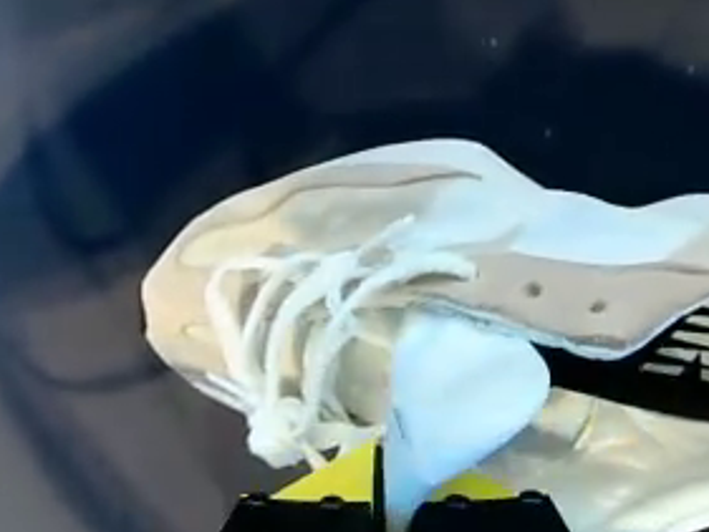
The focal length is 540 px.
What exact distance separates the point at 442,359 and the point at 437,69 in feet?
0.42

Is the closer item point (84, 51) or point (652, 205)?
point (652, 205)

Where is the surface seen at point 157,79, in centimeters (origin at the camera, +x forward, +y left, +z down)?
(24.3, 10.0, -9.2)

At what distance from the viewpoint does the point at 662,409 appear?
0.15 m

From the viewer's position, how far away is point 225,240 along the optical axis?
0.556 feet

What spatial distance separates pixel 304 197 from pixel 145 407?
20.6 centimetres

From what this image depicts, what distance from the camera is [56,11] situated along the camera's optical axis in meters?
0.26

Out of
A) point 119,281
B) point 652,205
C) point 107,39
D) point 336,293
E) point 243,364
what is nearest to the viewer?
point 336,293

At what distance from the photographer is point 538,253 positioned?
11.3 cm

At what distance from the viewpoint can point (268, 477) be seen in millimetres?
275

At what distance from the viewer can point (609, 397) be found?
16.2 centimetres

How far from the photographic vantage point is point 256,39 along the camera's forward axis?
0.22 meters

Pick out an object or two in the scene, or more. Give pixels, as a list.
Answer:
- laces (276, 344)

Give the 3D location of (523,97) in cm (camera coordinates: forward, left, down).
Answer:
(18.9, -6.4, -6.4)

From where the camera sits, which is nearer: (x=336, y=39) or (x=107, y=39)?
(x=336, y=39)

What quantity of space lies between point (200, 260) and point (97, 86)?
0.16 m

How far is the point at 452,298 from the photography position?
113 millimetres

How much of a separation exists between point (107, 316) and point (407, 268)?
0.24 meters
